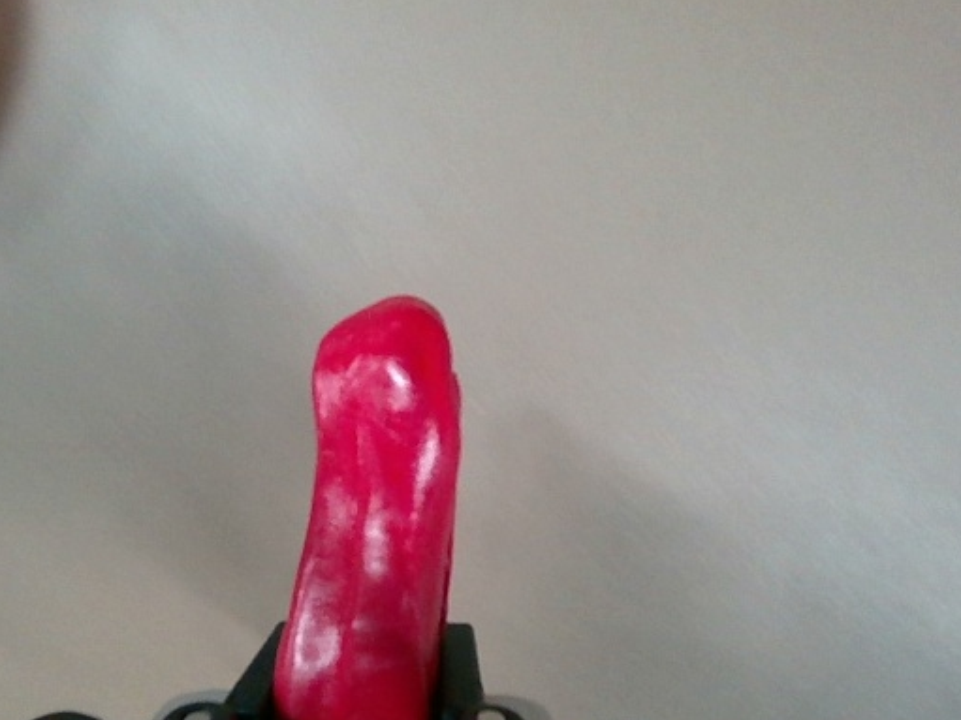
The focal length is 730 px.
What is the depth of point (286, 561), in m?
0.277
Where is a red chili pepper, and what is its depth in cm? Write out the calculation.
Pixel: (373, 504)
Opposite edges: (296, 574), (448, 588)
Span in the image = sqrt((448 - 296)**2 + (588 - 574)**2) = 153 px
True span ~ 2.6 cm
Depth = focal length * true span / span in the image = 730 * 2.6 / 153 = 12.4 cm
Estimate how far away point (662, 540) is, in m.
0.259
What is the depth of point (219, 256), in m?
0.270
